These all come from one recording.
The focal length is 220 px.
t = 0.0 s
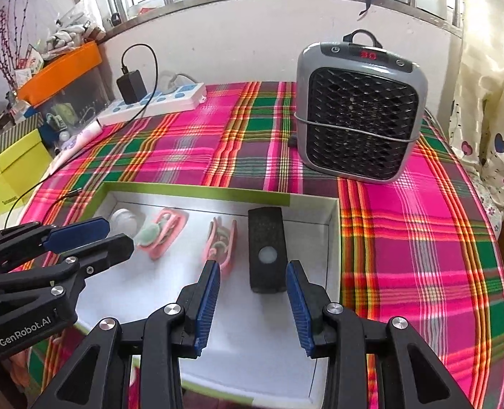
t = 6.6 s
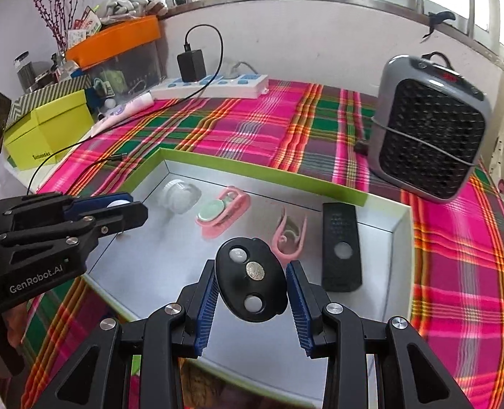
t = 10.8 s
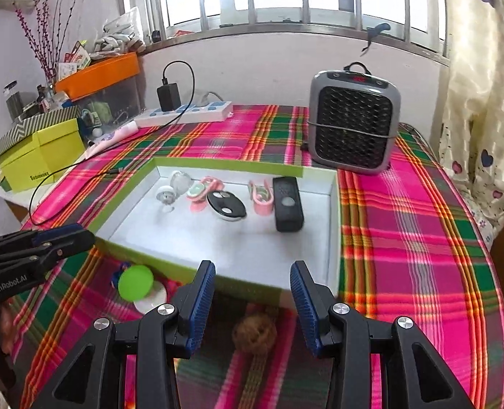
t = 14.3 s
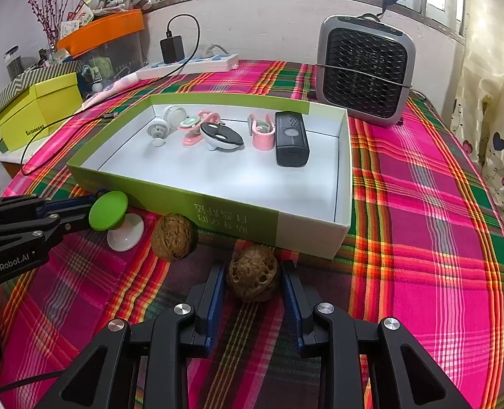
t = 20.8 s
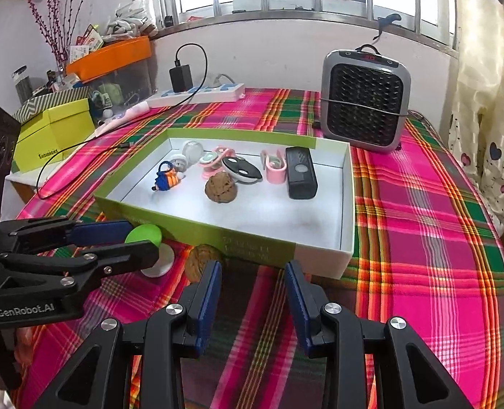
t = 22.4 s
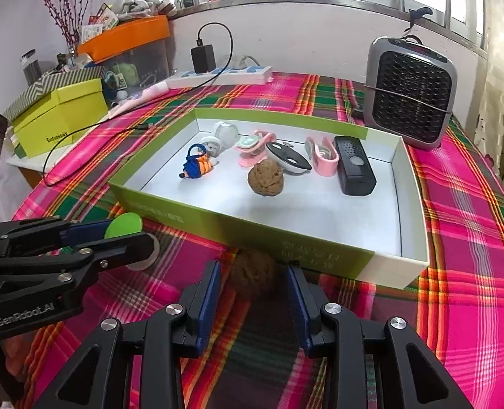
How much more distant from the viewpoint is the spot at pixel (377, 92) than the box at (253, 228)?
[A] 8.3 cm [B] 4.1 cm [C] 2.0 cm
A
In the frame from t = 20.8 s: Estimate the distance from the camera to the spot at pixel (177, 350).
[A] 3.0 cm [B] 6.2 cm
B
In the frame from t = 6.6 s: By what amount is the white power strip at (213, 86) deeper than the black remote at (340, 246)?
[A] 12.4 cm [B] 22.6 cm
B
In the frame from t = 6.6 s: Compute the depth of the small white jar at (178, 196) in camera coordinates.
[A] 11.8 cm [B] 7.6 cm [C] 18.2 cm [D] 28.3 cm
C
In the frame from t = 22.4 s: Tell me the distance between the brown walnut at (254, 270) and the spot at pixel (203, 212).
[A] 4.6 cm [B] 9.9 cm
A
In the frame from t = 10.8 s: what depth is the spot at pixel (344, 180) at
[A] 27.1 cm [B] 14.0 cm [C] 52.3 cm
A
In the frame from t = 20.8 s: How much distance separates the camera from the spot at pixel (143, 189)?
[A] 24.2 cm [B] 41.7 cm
A
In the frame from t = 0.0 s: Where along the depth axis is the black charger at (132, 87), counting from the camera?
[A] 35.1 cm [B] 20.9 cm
A
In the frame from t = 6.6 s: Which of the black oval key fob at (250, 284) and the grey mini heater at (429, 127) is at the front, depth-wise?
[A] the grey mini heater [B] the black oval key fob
B
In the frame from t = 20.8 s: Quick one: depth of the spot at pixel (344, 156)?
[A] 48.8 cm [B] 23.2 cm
B
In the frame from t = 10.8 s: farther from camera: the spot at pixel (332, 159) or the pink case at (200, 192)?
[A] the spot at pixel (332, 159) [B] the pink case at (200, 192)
A
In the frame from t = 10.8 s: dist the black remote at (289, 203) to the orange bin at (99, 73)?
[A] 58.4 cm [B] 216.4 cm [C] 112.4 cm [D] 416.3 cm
A
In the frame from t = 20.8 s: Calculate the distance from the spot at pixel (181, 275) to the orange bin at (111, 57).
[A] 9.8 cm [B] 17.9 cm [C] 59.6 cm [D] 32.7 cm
C
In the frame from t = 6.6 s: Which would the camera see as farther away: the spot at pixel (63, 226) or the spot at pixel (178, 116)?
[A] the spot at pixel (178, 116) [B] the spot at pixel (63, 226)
A
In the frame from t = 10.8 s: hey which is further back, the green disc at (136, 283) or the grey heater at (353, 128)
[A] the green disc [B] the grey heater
B
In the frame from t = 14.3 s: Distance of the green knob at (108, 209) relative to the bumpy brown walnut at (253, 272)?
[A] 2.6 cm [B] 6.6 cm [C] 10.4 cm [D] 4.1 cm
C
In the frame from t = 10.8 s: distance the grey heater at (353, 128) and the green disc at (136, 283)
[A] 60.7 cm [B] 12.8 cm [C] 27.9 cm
C
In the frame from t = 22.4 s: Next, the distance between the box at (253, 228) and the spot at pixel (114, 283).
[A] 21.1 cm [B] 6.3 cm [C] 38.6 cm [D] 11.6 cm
D
